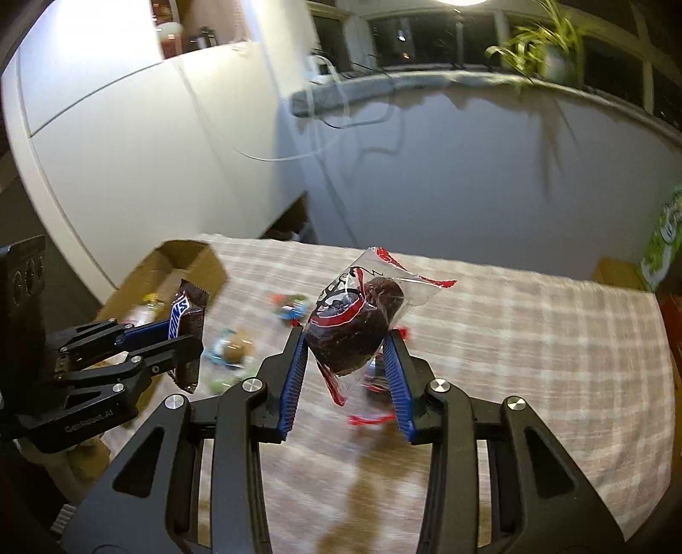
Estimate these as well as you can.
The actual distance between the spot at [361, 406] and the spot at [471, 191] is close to 59 cm.
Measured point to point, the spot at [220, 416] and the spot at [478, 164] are 66 cm apart.
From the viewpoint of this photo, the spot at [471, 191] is 59 cm away.
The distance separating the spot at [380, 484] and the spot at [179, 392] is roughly 23 cm.
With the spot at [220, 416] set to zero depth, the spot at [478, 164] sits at 47 cm.
